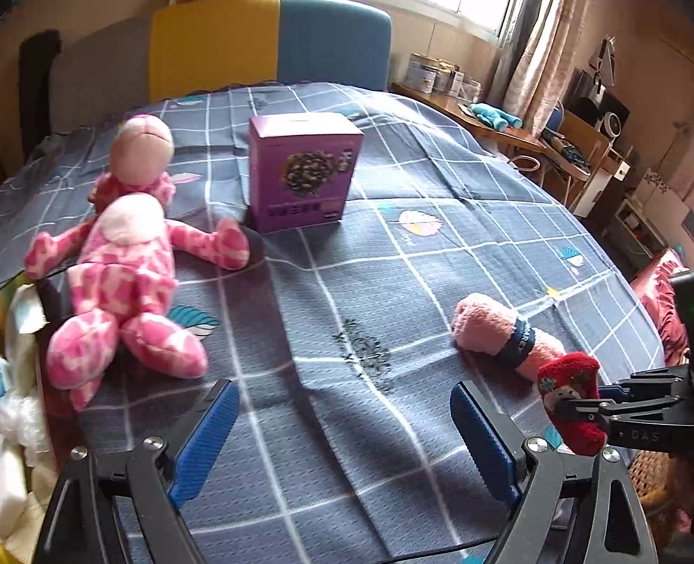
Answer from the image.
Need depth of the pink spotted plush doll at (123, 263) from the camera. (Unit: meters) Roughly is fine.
about 0.16 meters
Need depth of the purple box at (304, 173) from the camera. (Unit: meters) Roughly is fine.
about 0.27 meters
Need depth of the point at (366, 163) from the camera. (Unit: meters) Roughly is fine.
about 0.47 meters
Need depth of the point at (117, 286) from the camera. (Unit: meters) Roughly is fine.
about 0.16 meters
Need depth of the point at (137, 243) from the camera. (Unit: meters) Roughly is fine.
about 0.17 meters
